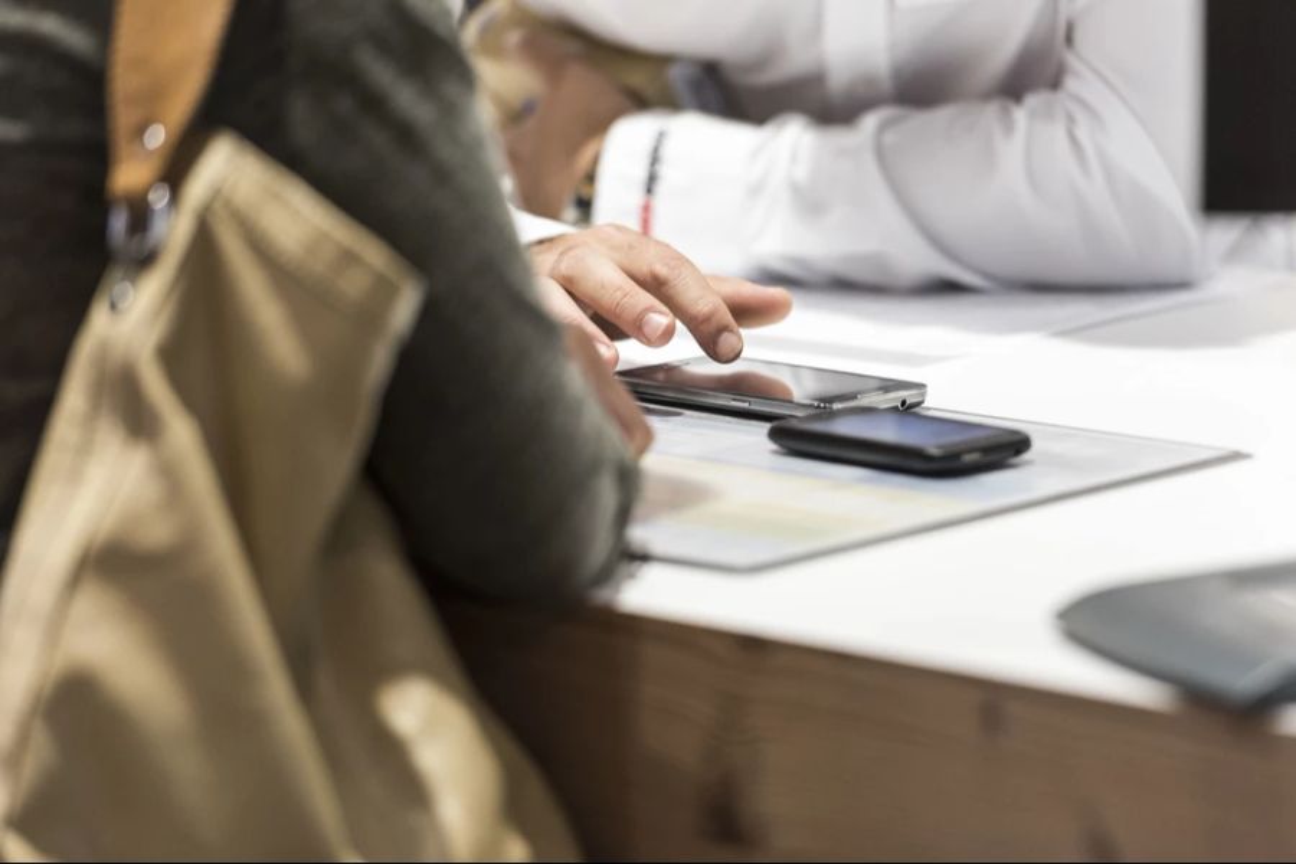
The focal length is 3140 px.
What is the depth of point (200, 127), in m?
1.048
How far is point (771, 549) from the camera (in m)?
1.144
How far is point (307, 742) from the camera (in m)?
1.041
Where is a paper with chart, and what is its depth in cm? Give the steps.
Position in the image: (854, 504)
Edges: (638, 509), (1239, 457)
Size in pixels = sqrt((1239 - 638)^2 + (509 - 457)^2) = 603 px
True size: about 23.4 cm
Distance = focal length * true size / size in pixels = 3140 * 23.4 / 603 = 121.9 cm
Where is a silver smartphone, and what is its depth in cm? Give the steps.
Position in the image: (765, 386)
Edges: (618, 375), (926, 395)
Size in pixels = sqrt((926 - 618)^2 + (395 - 375)^2) = 309 px
True size: about 13.7 cm
Distance = focal length * true size / size in pixels = 3140 * 13.7 / 309 = 139.2 cm
